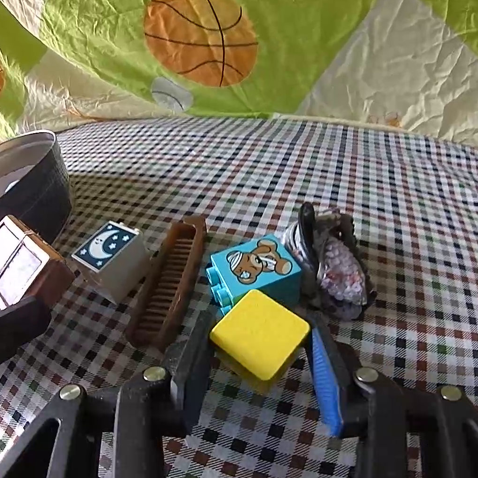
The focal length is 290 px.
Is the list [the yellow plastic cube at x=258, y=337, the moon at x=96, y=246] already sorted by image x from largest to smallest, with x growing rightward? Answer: yes
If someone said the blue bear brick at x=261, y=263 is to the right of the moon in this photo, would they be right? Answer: yes
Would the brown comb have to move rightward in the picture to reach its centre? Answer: yes
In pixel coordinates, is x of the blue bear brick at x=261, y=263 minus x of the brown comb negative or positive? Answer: positive
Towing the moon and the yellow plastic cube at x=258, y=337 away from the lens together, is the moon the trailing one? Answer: no
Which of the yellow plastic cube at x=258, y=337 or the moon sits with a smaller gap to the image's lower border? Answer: the yellow plastic cube
